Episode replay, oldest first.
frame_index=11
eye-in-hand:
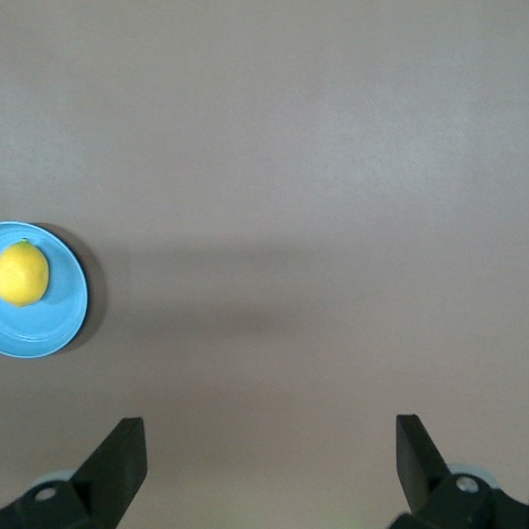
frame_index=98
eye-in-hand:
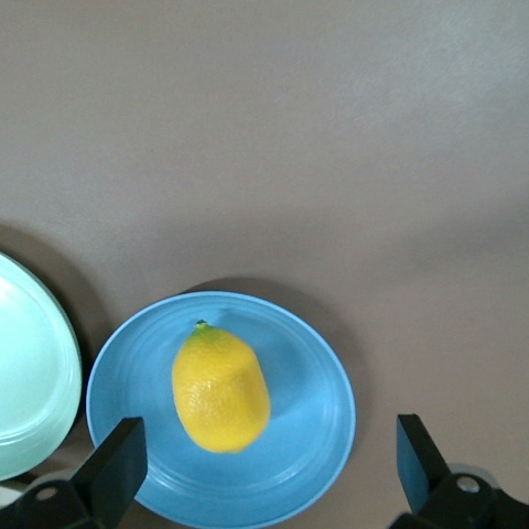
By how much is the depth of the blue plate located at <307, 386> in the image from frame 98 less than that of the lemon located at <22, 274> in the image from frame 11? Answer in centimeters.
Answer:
24.0cm
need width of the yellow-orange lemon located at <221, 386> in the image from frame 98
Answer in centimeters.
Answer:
approximately 7.4cm
